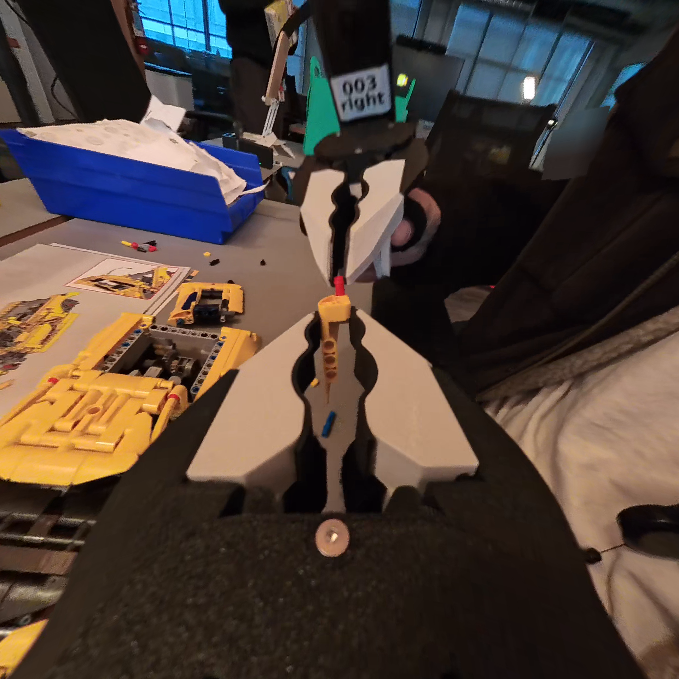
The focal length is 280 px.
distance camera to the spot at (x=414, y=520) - 0.052 m
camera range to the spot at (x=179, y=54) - 4.548 m
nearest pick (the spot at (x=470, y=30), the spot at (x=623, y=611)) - the spot at (x=623, y=611)
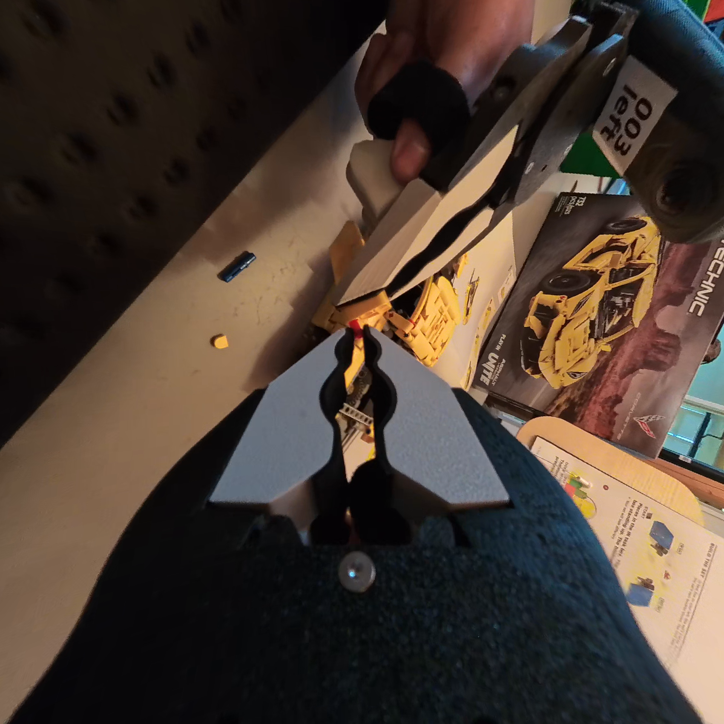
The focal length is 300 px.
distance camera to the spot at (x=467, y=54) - 0.119 m
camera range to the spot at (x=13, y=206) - 0.101 m
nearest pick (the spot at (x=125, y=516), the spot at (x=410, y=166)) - the spot at (x=410, y=166)
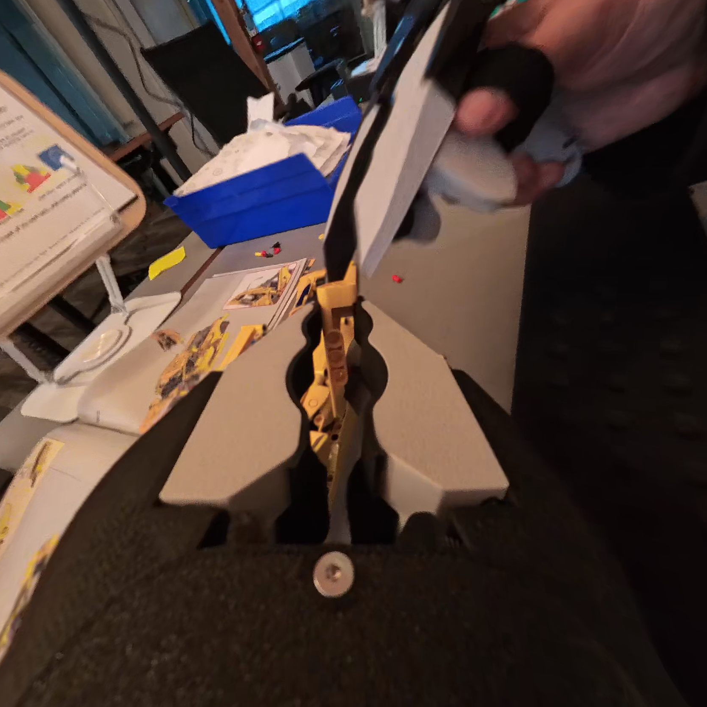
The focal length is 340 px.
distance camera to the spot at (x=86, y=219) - 0.388 m
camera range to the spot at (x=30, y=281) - 0.332 m
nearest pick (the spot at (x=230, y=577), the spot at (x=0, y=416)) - the spot at (x=230, y=577)
